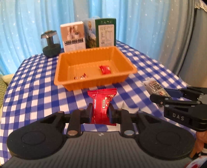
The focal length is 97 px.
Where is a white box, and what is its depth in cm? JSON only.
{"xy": [73, 37], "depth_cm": 49.1}
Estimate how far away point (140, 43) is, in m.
0.867
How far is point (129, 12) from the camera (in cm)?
66.4
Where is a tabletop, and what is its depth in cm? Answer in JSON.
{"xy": [32, 93], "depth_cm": 31.2}
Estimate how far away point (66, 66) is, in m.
0.421
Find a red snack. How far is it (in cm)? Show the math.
Position in the image: (101, 104)
Edge pixels: (101, 124), (102, 89)
Span in pixels = √((102 - 101)² + (124 - 89)²) = 35 px
Physical span ≈ 5.6 cm
Depth = focal length × physical span / span in pixels = 97 × 5.6 / 35 = 15.5 cm
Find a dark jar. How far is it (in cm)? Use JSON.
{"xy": [51, 44], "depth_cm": 51.5}
